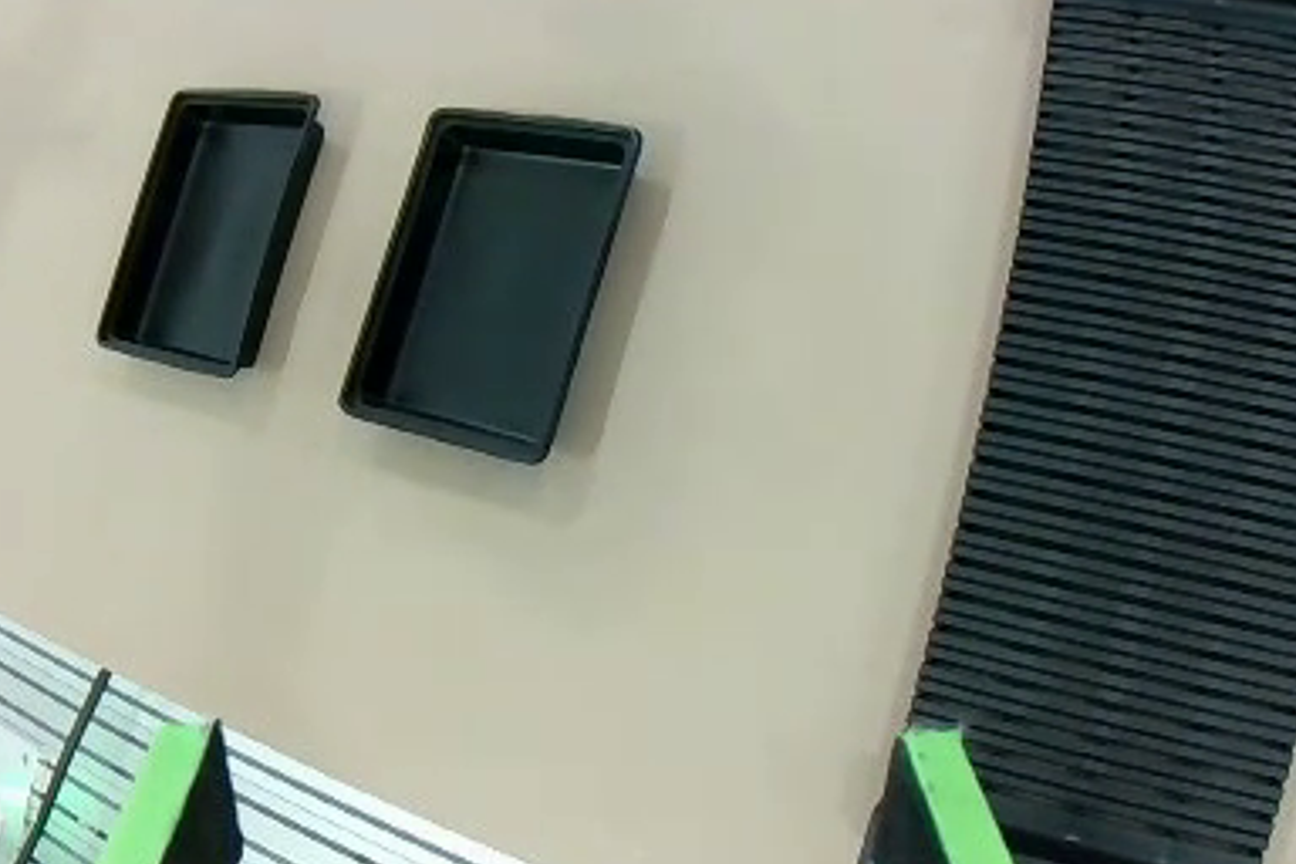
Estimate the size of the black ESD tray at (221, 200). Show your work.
True span ≈ 19.2 cm
Edge pixels: (171, 363), (253, 92)
Span in the image = √((253 - 171)² + (363 - 92)²) = 283 px
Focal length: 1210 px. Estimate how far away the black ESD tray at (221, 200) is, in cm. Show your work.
Depth = focal length × true span / span in the image = 1210 × 19.2 / 283 = 82.1 cm
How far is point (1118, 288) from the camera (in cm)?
51.6
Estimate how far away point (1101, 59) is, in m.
0.536
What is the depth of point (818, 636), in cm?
57.1
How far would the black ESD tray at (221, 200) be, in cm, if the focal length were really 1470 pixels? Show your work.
Depth = focal length × true span / span in the image = 1470 × 19.2 / 283 = 99.7 cm
